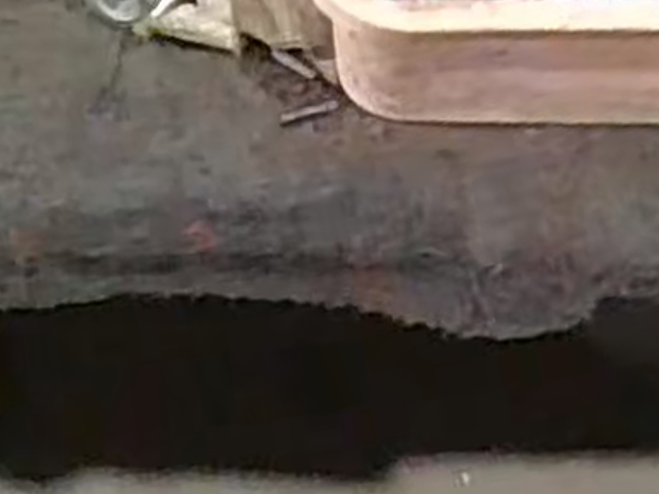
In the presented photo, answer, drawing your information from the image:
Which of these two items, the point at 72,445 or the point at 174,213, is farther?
the point at 72,445

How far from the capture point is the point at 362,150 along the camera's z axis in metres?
0.28

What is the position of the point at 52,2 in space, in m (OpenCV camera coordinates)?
(-0.064, -0.057, 0.299)

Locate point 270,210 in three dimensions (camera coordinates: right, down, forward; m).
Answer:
(-0.013, -0.008, 0.278)

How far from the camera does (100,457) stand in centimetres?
82.7

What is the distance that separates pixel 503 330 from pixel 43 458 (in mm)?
578

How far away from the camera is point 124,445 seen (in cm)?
82.7

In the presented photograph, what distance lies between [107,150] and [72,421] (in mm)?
575

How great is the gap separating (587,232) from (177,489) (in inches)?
23.04

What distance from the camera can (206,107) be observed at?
287 millimetres

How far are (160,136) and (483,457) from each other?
24.51 inches

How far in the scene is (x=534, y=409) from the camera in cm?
87.9

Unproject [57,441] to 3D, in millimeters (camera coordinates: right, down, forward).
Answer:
(-172, 123, 829)

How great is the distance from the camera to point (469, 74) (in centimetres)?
27.8

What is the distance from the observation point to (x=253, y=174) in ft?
0.91

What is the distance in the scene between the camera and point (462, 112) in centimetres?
28.4

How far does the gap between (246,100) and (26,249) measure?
0.06m

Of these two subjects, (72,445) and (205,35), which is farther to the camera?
(72,445)

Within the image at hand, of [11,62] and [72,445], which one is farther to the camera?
[72,445]

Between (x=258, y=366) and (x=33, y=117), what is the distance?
568 mm

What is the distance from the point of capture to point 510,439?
876 mm
